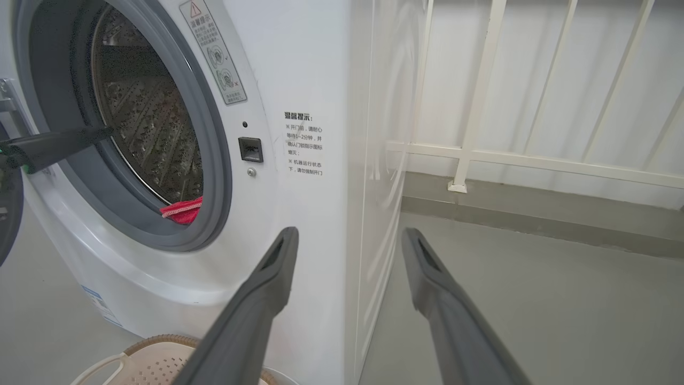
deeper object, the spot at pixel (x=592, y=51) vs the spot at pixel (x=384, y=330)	spot at pixel (x=592, y=51)
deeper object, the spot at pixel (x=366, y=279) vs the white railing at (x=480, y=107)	white railing at (x=480, y=107)
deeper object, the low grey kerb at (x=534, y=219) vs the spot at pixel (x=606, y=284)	low grey kerb at (x=534, y=219)
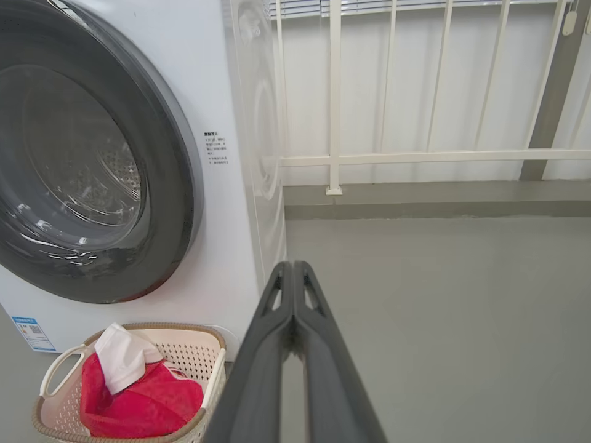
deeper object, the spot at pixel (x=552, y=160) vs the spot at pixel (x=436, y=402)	spot at pixel (x=552, y=160)
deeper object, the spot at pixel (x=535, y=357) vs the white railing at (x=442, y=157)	white railing at (x=442, y=157)
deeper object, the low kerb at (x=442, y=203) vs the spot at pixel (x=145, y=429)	low kerb at (x=442, y=203)
